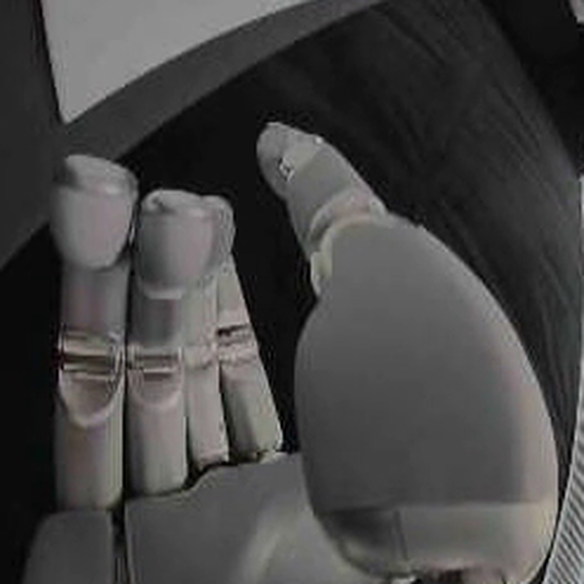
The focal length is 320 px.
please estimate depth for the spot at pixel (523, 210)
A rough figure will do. about 126 cm
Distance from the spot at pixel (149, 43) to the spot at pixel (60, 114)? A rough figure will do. about 7 cm
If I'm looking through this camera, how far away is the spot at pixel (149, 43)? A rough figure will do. about 16 cm
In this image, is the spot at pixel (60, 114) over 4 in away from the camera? yes
